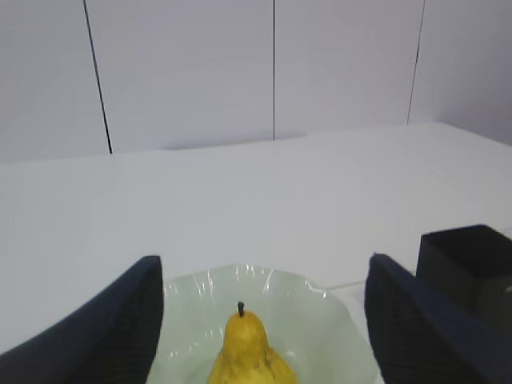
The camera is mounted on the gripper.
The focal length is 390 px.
left or right from the jaws to the pear:
left
end effector approach distance the ruffled green plate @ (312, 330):
0.188 meters
forward distance from the jaw tips along the gripper's pointing direction to the pear:
0.115 meters
lateral correction for the ruffled green plate:
right
